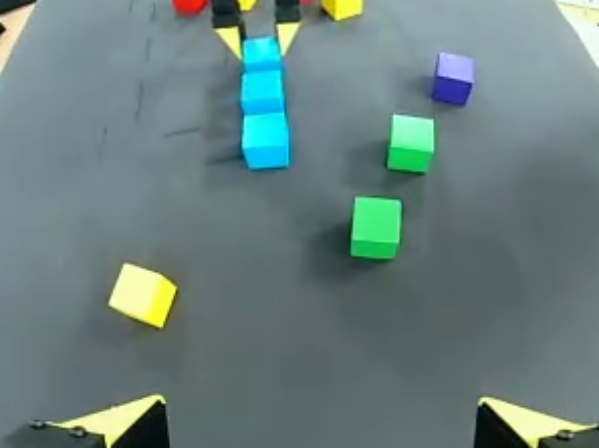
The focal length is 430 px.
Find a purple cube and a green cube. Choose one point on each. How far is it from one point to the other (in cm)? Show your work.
Purple cube: pixel (454, 69), depth ~ 30.9 cm
Green cube: pixel (374, 235), depth ~ 26.1 cm
Difference in the image plane ~ 15.6 cm
Depth difference = 30.9 - 26.1 = 4.8 cm
Distance = sqrt(difference in the image plane**2 + depth difference**2) = sqrt(15.6**2 + 4.8**2) = 16.3 cm
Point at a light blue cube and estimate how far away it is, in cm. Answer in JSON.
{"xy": [263, 87], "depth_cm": 30.7}
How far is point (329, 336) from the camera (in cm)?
26.9
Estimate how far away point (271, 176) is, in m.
0.312
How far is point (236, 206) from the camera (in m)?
0.304
